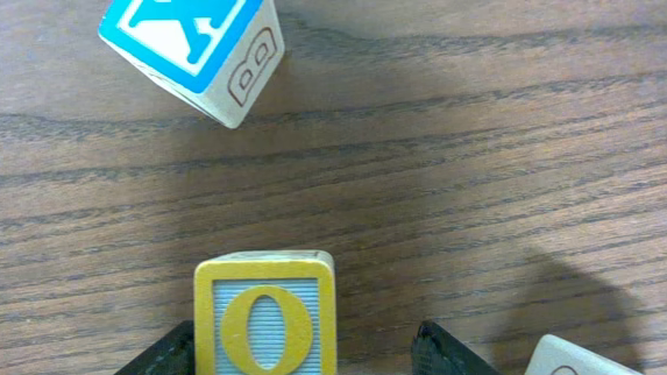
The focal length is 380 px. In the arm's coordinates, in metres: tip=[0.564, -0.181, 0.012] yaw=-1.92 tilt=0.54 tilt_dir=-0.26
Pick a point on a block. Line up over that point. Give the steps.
Block: at (267, 342)
Where the gripper would land: (301, 343)
Gap right in the picture ≈ -0.006 m
Gap up in the picture ≈ 0.005 m
Picture right, in the arm's axes = (cos(yaw), sin(yaw)) = (cos(-1.92), sin(-1.92)) = (-0.342, -0.940)
Picture up, in the arm's axes = (-sin(yaw), cos(yaw)) = (0.940, -0.342)
Move = gap right × picture right + gap up × picture up = -0.006 × (-0.342, -0.940) + 0.005 × (0.940, -0.342) = (0.007, 0.004) m
Target = tip + move = (0.564, -0.181) + (0.007, 0.004) = (0.571, -0.177) m
Distance to move = √(0.007² + 0.004²) = 0.008 m
Lined up to begin with (within 0.02 m)? 0.008 < 0.02, so yes
